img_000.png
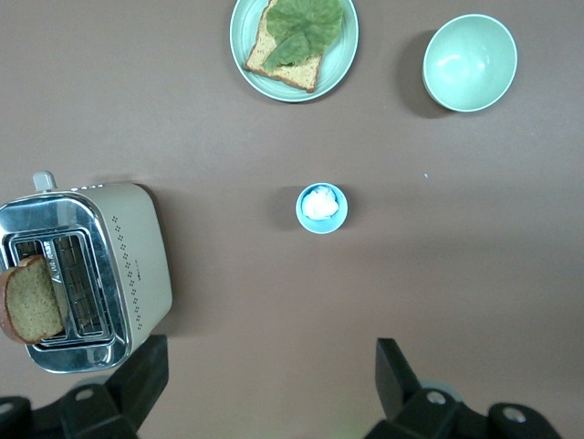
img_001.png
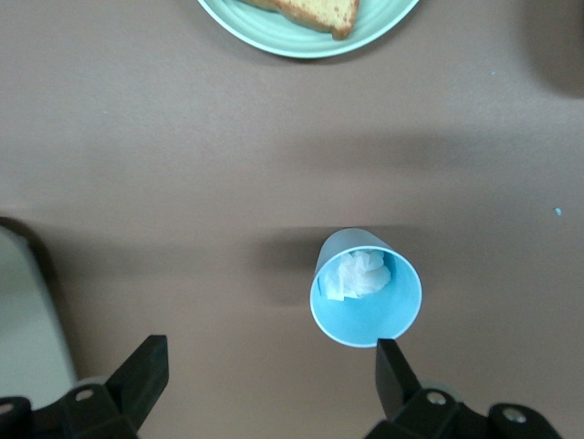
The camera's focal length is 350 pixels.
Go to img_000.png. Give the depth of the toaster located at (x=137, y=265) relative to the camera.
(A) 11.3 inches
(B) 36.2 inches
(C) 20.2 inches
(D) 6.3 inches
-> C
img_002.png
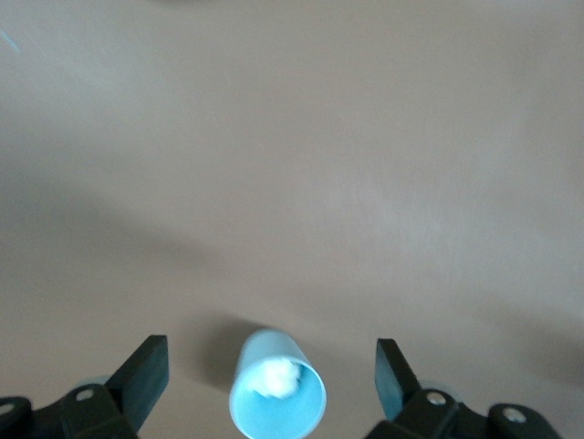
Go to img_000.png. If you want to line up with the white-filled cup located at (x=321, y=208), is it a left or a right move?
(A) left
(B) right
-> B
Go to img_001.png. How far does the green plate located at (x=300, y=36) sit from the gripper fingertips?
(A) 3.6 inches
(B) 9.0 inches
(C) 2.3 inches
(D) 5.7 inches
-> B
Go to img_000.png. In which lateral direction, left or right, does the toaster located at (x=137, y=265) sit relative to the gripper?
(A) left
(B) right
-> A
